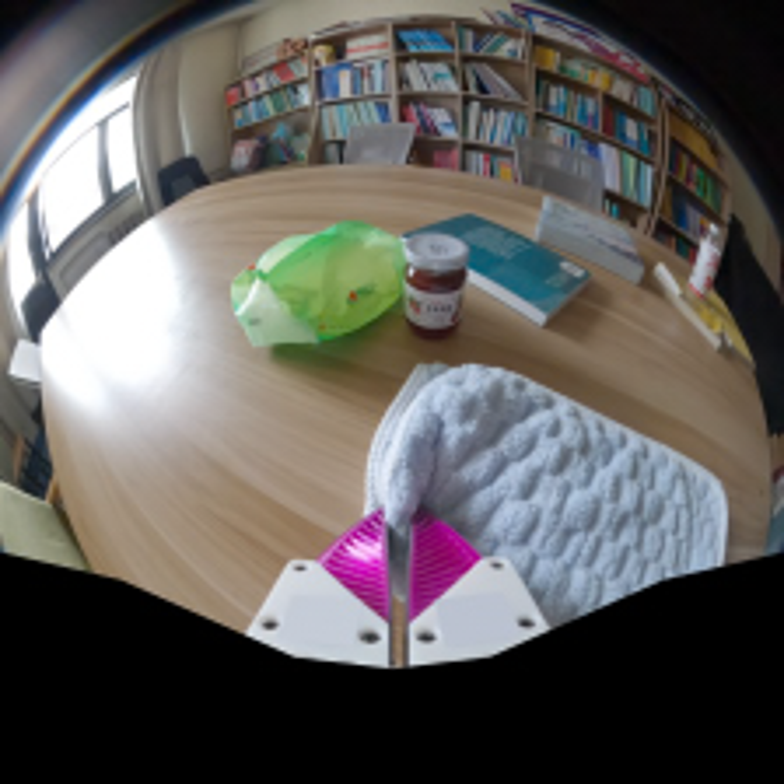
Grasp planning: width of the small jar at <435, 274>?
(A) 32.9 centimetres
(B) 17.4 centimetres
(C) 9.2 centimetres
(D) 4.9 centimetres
D
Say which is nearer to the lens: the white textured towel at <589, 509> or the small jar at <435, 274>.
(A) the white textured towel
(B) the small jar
A
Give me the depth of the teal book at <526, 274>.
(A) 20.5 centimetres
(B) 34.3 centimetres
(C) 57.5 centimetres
B
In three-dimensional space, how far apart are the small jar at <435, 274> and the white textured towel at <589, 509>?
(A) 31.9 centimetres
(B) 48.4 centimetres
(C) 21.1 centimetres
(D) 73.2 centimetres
C
